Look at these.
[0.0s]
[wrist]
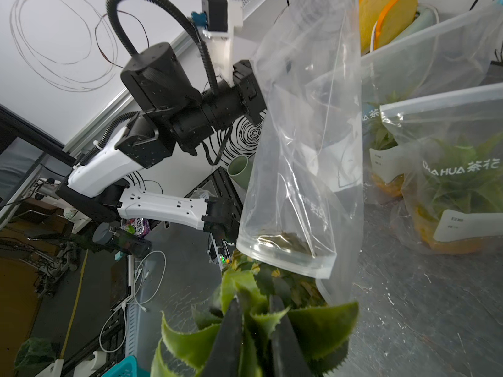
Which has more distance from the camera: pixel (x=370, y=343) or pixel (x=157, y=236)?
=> pixel (x=157, y=236)
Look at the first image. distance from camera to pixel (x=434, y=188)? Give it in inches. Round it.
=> 10 in
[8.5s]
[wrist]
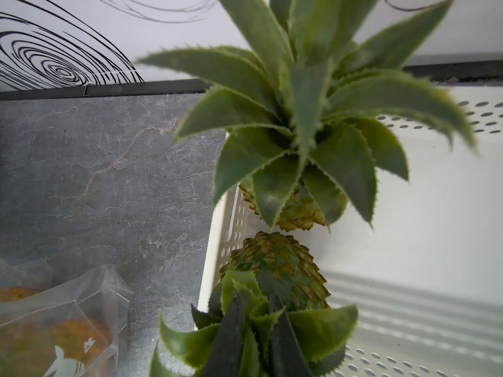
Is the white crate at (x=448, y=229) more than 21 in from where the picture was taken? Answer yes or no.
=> no
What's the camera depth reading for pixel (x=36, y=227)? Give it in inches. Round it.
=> 14 in
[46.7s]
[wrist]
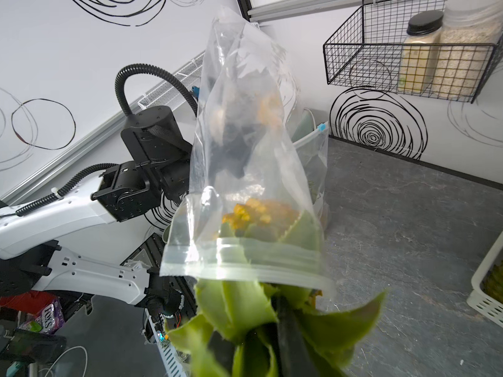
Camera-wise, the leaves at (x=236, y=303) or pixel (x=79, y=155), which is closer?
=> the leaves at (x=236, y=303)
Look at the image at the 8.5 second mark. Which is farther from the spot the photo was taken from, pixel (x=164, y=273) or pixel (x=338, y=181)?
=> pixel (x=164, y=273)
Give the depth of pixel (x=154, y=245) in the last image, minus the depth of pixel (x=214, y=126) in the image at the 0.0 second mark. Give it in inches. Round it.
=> 19 in
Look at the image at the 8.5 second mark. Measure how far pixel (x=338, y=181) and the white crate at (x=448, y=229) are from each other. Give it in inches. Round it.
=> 10 in
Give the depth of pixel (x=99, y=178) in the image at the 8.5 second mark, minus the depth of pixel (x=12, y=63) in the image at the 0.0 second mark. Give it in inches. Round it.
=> -5 in
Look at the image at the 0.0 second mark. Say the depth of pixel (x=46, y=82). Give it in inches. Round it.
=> 21 in
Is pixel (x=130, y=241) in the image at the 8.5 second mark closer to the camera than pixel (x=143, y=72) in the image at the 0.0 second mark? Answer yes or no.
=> no
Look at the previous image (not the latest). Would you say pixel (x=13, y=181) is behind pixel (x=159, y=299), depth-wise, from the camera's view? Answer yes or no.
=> yes
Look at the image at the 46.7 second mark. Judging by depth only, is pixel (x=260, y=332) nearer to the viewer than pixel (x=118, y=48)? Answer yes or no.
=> yes
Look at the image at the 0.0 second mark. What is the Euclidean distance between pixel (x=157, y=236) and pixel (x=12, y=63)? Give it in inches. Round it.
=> 23 in
